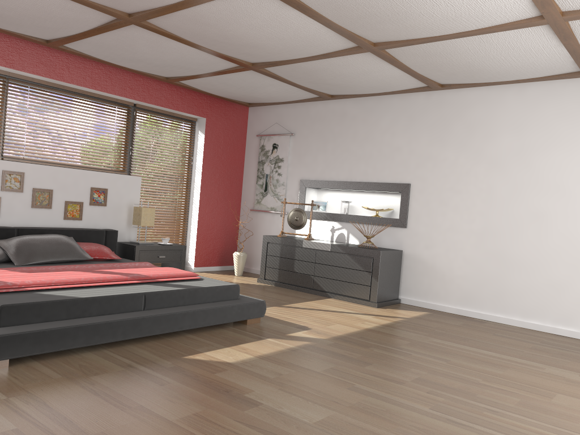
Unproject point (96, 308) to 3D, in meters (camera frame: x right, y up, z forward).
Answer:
(-1.22, -0.57, 3.17)

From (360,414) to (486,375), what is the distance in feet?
4.06

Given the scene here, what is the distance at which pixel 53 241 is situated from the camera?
4516 mm

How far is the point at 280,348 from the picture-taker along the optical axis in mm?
3480

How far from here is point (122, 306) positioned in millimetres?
3314

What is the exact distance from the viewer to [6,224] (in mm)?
4881

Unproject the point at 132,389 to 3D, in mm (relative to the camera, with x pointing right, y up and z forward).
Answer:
(-784, -860, 2505)

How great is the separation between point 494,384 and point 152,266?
299 centimetres

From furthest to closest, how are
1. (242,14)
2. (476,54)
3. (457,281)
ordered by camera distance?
(457,281)
(476,54)
(242,14)

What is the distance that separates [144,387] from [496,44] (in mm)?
3433

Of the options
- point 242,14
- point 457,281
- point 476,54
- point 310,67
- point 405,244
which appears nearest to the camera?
point 242,14

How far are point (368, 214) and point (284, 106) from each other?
1957 mm

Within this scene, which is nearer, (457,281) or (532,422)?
(532,422)

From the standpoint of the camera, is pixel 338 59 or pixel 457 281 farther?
pixel 457 281

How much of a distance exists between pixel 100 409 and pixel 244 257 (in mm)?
4566

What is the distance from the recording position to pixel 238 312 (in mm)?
3937

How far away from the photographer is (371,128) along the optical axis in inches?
240

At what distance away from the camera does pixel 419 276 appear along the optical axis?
18.5 ft

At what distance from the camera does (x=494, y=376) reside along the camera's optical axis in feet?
10.6

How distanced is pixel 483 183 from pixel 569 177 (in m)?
0.79

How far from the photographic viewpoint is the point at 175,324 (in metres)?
3.47

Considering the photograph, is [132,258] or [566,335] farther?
[132,258]

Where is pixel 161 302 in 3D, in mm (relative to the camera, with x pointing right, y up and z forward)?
(-912, -603, 3555)
